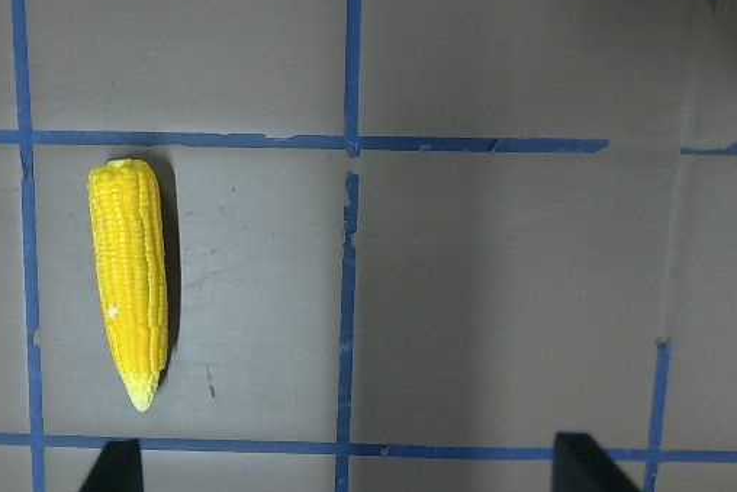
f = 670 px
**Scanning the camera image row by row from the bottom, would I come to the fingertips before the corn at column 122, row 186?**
yes

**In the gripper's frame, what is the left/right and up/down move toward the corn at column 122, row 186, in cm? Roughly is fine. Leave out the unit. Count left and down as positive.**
[+13, -4]

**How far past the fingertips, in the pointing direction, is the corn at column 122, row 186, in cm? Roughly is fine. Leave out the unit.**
30

